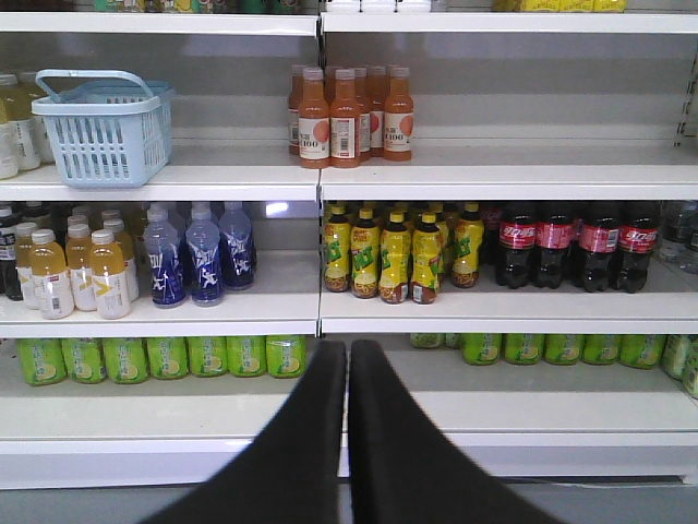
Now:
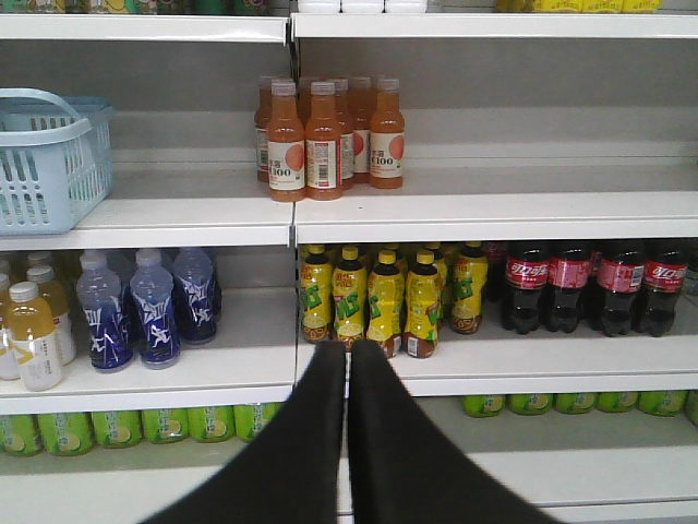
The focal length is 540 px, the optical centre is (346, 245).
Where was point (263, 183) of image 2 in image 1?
[294, 156]
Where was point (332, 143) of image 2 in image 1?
[352, 120]
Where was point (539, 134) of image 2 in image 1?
[533, 118]
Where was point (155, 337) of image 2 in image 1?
[205, 280]
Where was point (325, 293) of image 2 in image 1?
[344, 248]
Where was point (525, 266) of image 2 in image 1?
[515, 229]
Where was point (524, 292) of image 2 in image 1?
[514, 251]
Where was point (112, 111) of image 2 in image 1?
[174, 93]
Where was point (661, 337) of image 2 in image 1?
[635, 293]
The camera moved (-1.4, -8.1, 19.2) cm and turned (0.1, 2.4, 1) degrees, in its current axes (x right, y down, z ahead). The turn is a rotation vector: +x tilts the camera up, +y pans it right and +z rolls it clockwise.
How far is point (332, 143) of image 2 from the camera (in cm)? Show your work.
Match in image 1: (352, 120)
Lens distortion: small
Corrected for the turn = (352, 120) rotated by (-0.1, -2.4, -1) degrees = (327, 121)
Parallax in y = 121 - 143 = -22 px
Pixels from centre = 121 - 245 = -124 px
Depth = (focal length · move down - pixels from centre · move ahead) / parallax = (540 · (-8.1) - (-124) · 19.2) / (-22) = (-4374 - (-2380.8)) / (-22) = -1993.2 / (-22) = 90.6 cm
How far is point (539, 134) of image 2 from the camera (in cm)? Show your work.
Match in image 1: (533, 118)
Lens distortion: small
Corrected for the turn = (533, 118) rotated by (-0.1, -2.4, -1) degrees = (506, 118)
Parallax in x = 506 - 539 = -33 px
Pixels from centre = 506 - 346 = 160 px
Depth = (focal length · move right - pixels from centre · move ahead) / parallax = (540 · (-1.4) - 160 · 19.2) / (-33) = (-756 - 3072) / (-33) = -3828 / (-33) = 116.0 cm
